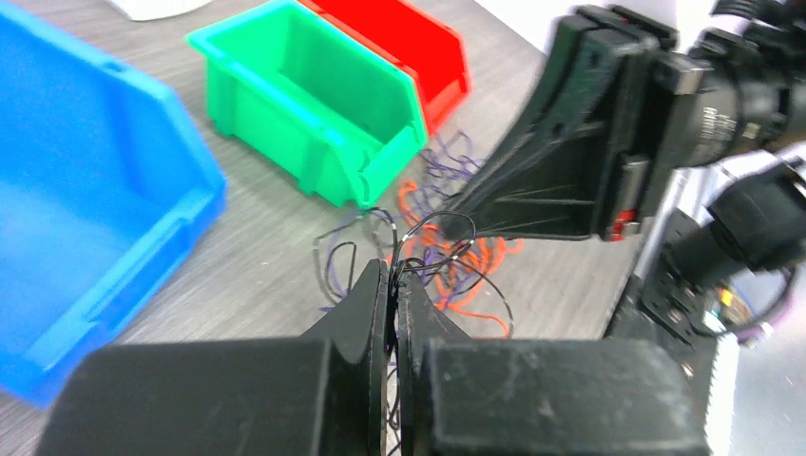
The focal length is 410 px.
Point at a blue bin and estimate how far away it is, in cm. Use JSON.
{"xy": [113, 184], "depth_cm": 29.8}
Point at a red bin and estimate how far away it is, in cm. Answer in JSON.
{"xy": [404, 35], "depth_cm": 46.6}
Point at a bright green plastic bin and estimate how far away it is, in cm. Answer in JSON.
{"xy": [309, 95], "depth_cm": 42.4}
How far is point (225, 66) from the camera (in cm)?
29.9
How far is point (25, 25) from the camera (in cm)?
21.9
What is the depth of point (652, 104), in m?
0.17
